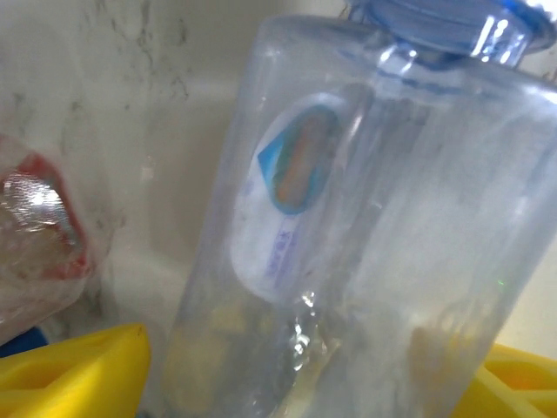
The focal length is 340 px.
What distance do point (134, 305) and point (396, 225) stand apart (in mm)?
95

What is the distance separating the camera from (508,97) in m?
0.077

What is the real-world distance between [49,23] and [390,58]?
0.104 m

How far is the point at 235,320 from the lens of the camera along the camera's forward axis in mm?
108

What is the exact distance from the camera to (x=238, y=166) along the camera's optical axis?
0.100 meters

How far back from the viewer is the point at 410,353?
91 mm

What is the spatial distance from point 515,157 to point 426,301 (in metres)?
0.041

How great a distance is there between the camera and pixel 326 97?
85 millimetres

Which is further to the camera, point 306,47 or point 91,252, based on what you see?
point 91,252

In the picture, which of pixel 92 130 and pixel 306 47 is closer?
pixel 306 47

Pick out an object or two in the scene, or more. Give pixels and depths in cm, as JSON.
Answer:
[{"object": "blue cap", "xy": [448, 24], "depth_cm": 7.7}]

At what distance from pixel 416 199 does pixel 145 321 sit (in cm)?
10.1

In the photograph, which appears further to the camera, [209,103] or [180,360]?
[180,360]

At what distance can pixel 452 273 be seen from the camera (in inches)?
3.49

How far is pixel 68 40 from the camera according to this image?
0.105 meters

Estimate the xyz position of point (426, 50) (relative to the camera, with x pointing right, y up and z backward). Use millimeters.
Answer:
(34, 37, -79)

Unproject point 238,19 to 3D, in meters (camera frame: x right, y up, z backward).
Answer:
(-0.011, 0.051, -0.091)

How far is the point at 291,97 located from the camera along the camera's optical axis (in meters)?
0.088
